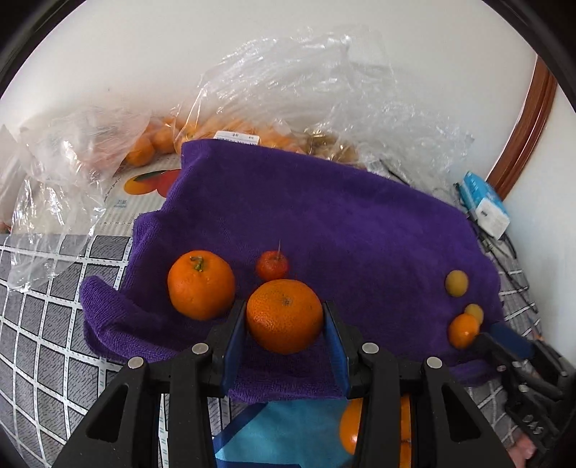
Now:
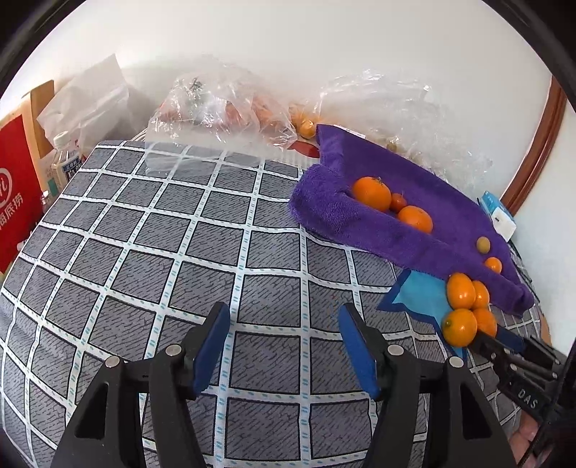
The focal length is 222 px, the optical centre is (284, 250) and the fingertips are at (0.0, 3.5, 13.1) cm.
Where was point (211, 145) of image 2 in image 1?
[53, 230]
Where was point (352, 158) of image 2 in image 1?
[219, 189]
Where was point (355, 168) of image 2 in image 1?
[220, 207]
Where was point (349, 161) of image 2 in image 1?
[210, 198]
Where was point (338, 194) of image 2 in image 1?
[102, 332]
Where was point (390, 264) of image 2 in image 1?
[221, 402]
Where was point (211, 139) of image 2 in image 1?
[54, 222]
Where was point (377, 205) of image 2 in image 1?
[194, 309]
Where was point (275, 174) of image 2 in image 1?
[98, 262]
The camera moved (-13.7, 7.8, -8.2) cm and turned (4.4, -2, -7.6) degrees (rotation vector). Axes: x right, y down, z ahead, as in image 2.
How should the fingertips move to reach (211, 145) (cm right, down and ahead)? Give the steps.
Same point in image 1: (53, 230)
Lens distortion: too large to triangulate
Depth ~ 21.6 cm
Right of the camera ~ -8.1 cm
Down from the camera ~ -11.6 cm
From the fingertips = (right, down, depth) - fingertips = (-8.1, -11.6, 21.6) - (0.0, 3.5, 13.1) = (-8.1, -15.1, 8.5) cm
Between the fingers? no
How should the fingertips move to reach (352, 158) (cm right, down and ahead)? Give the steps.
Same point in image 1: (219, 189)
Lens distortion: too large to triangulate
Depth ~ 27.8 cm
Right of the camera ~ 9.4 cm
Down from the camera ~ -12.7 cm
From the fingertips = (right, down, depth) - fingertips = (9.4, -12.7, 27.8) - (0.0, 3.5, 13.1) = (9.4, -16.2, 14.7) cm
Between the fingers? no
